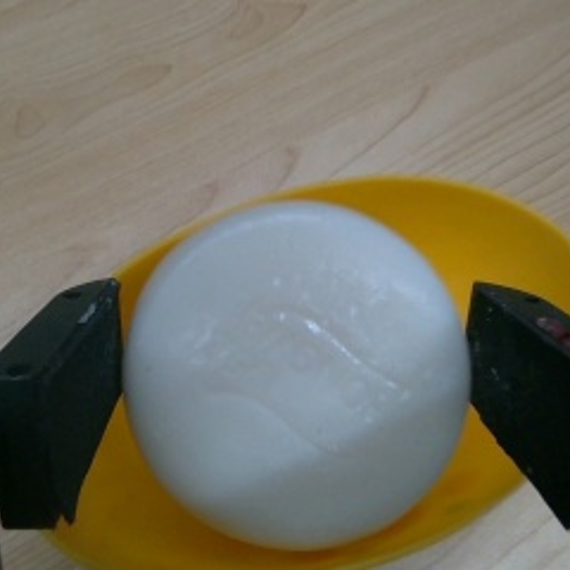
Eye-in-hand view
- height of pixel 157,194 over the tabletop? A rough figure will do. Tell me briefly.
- Measured up from the tabletop, pixel 157,194 is at 0 cm.
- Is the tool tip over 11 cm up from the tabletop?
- no
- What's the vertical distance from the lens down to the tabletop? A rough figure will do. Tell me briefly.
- The lens's height over the tabletop is 15 cm.
